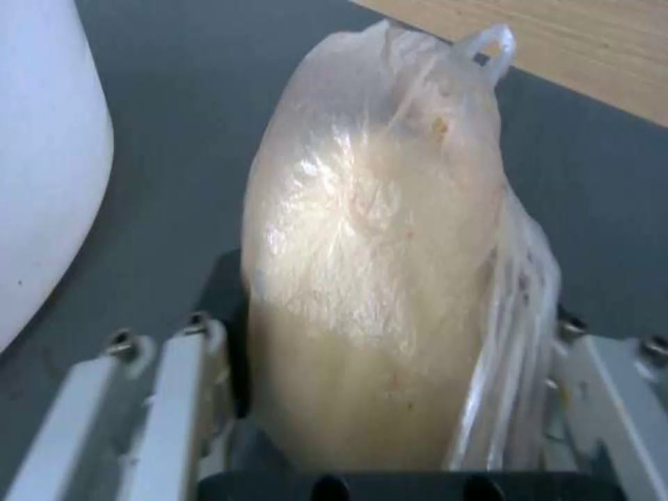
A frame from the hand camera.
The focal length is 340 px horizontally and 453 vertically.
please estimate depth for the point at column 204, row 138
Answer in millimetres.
approximately 165 millimetres
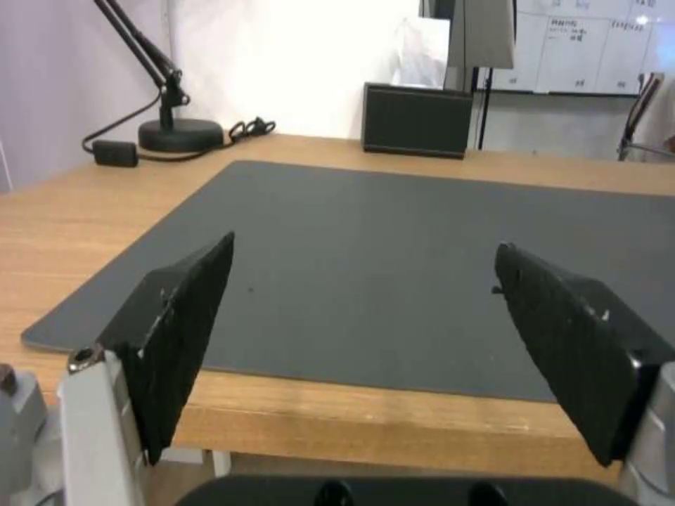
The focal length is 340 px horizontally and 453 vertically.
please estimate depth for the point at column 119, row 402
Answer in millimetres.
approximately 72 millimetres
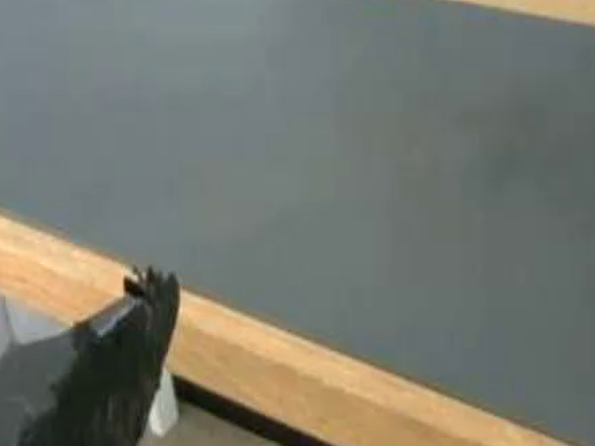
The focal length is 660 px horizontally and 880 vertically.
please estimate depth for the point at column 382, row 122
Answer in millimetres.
approximately 419 millimetres
